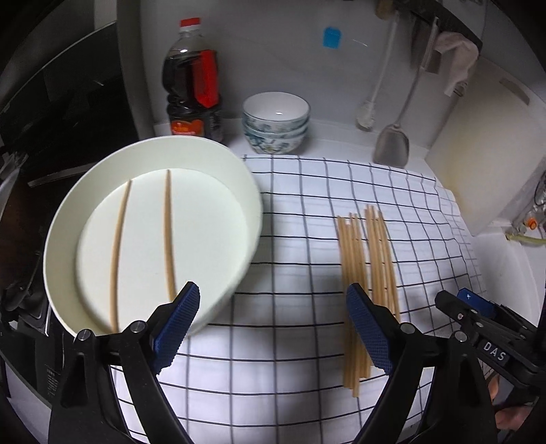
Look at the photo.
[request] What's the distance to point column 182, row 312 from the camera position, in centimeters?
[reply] About 8.5 cm.
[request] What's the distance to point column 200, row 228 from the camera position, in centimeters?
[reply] About 24.9 cm.
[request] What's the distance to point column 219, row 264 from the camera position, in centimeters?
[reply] About 22.6 cm.
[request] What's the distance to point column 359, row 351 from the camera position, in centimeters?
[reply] About 20.1 cm.
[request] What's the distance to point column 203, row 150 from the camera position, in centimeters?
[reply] About 27.4 cm.
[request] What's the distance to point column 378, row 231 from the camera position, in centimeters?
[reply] About 30.6 cm.
